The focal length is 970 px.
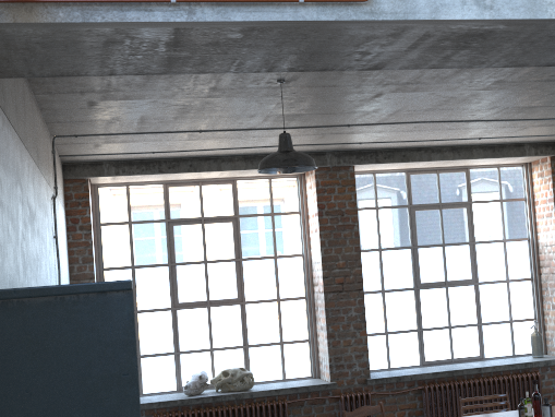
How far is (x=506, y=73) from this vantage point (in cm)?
837

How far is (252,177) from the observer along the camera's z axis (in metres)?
13.6

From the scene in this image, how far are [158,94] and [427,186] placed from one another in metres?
6.53

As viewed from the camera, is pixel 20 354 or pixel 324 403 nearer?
pixel 20 354

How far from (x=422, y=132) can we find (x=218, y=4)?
7.58 metres

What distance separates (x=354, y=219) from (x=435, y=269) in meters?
1.73

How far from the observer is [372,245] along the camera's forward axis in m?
13.8

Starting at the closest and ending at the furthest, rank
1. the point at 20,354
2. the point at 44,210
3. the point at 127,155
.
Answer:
the point at 20,354 < the point at 44,210 < the point at 127,155

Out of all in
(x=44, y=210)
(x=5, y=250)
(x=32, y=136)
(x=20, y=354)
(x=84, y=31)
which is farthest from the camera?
(x=44, y=210)

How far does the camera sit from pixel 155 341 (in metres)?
13.2

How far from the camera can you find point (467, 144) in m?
13.2

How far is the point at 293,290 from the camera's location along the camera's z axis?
13590 millimetres

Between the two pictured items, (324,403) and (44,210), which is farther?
(324,403)

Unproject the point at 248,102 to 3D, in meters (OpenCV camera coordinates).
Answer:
(-0.26, -0.98, 8.99)

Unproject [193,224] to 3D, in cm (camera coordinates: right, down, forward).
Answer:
(-114, 22, 1343)

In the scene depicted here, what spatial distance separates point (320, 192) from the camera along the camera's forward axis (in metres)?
13.0

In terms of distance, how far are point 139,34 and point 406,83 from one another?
4.39m

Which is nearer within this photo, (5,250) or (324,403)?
(5,250)

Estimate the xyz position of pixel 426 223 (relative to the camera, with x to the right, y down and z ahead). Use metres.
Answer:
(2.18, 0.21, 13.99)

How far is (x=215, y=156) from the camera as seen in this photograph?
12.7m

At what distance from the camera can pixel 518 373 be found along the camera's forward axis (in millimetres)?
13035

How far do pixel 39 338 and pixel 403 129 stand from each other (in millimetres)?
8167

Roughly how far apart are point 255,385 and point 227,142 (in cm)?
361
